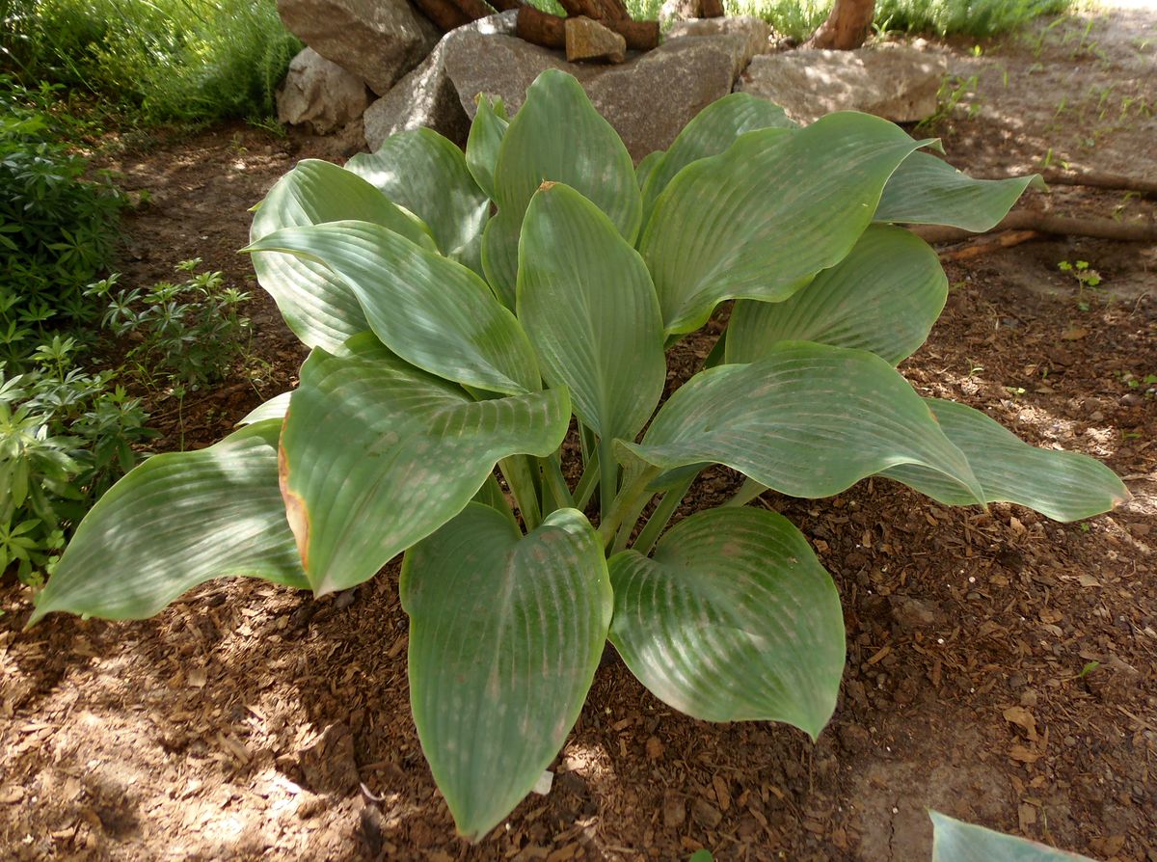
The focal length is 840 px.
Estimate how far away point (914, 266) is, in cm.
71.9
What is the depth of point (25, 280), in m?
1.055
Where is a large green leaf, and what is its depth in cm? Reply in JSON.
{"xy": [804, 421], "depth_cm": 56.8}
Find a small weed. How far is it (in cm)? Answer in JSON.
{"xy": [177, 326], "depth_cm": 94.8}
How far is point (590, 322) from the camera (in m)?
0.703
